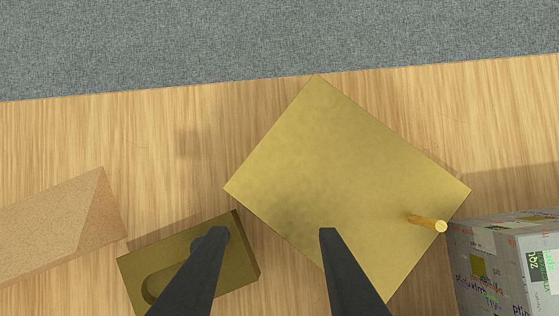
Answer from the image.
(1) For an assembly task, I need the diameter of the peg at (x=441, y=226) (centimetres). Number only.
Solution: 0.6
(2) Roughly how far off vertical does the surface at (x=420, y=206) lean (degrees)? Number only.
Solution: 90
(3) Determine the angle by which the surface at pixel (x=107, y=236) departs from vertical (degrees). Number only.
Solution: 0
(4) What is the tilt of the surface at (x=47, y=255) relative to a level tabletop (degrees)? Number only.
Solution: 46
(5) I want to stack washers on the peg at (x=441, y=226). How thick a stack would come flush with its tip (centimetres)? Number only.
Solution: 4.1
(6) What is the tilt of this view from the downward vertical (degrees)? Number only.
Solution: 6
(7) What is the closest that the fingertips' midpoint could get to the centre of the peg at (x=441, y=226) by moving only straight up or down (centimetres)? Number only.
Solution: 8.5
